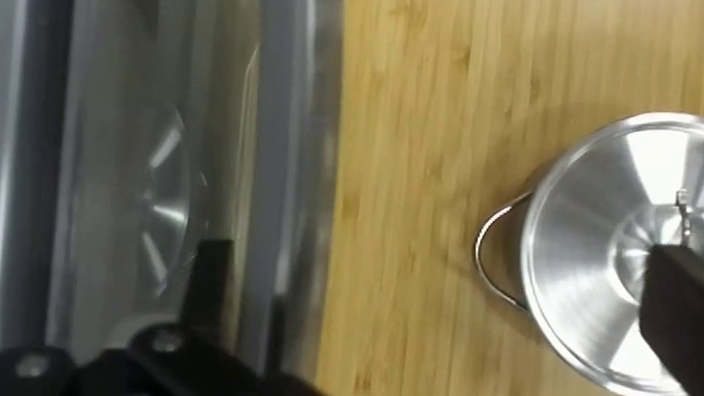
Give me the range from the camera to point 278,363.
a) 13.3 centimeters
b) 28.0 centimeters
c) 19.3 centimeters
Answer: a) 13.3 centimeters
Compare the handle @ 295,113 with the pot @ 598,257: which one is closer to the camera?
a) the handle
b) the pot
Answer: a) the handle
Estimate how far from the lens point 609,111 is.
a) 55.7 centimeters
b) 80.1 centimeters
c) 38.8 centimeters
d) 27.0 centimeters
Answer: c) 38.8 centimeters
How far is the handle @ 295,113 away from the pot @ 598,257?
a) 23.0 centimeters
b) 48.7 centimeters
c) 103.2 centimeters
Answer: a) 23.0 centimeters
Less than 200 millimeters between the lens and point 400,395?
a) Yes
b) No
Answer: b) No
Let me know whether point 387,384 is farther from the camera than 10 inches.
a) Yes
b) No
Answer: a) Yes
